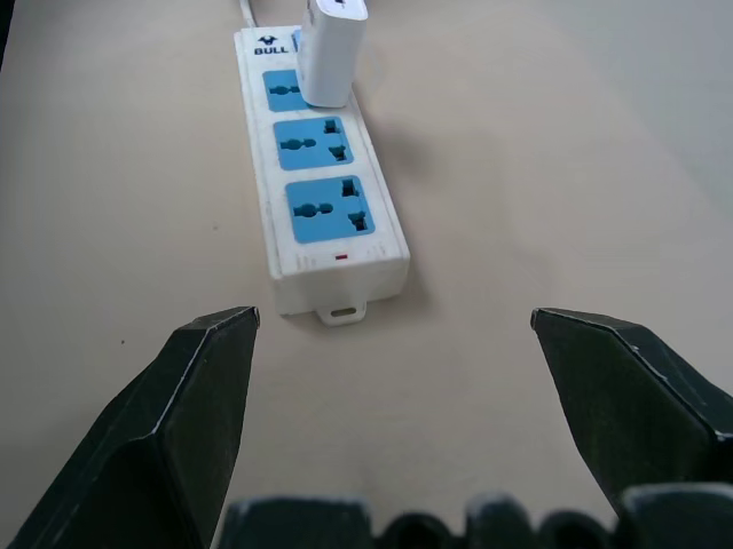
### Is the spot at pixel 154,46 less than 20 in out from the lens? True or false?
true

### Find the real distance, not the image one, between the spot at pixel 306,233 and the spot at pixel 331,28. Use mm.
Around 92 mm.

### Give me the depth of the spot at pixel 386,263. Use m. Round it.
Maybe 0.19 m.

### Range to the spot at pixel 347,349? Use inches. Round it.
Roughly 8 in.

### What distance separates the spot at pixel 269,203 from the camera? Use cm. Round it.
Its depth is about 20 cm.

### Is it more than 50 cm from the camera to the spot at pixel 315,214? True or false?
false

